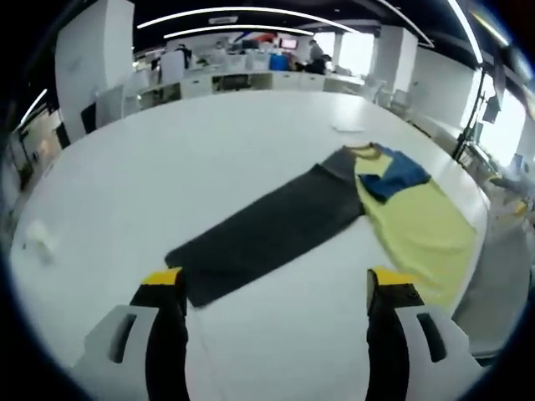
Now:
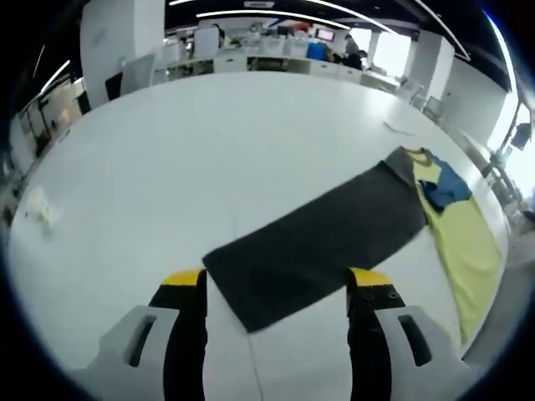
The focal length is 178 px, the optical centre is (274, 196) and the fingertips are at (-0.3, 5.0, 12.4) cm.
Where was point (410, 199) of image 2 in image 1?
[345, 193]
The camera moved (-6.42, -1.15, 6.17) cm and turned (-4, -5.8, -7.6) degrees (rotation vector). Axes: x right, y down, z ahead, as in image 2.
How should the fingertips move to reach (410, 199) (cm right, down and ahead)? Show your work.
In image 1: (345, 193)
Lens distortion: too large to triangulate
Estimated depth ≈ 23.6 cm
Right of the camera ≈ 23.1 cm
Down from the camera ≈ 0.4 cm
From the fingertips = (right, down, depth) - fingertips = (23.1, 0.4, 23.6) - (-0.3, 5.0, 12.4) = (23.4, -4.6, 11.2) cm
Would closing now pinch that exact spot? no
